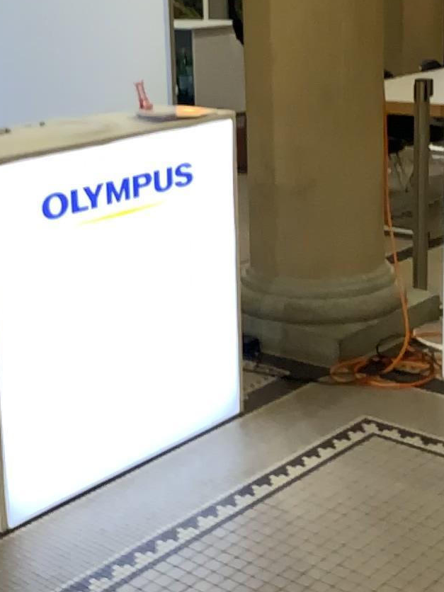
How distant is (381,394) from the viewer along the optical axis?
4011 mm

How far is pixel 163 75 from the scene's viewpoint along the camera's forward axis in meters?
3.99

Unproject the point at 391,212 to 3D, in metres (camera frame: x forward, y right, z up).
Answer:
(4.42, 0.66, 0.32)

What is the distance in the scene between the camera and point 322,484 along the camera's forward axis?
10.9 ft

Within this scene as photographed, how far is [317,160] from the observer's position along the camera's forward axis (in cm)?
428

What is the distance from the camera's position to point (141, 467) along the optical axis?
345 centimetres

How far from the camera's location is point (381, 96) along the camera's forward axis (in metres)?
4.31

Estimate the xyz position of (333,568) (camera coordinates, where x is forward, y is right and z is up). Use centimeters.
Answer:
(287, 27, -67)

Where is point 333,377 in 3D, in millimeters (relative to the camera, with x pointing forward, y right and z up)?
(4192, 405, -296)

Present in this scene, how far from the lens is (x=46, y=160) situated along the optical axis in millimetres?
3012

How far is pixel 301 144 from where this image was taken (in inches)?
168

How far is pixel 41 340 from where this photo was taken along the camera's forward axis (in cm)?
311
